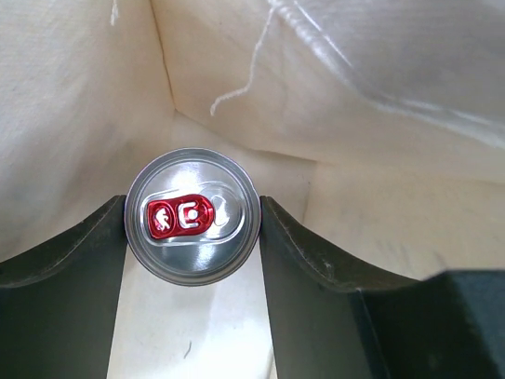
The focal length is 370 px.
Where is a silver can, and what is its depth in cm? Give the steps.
Location: (192, 206)
Edges: (192, 148), (192, 285)
Size in the image = 285 - 148 = 137 px
Real size ≈ 5.0 cm
Distance from the camera = focal length × real size / size in the image = 370 × 5.0 / 137 = 13.5 cm
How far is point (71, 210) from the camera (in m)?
0.138
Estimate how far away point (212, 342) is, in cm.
26.3
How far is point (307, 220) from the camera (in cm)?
27.3
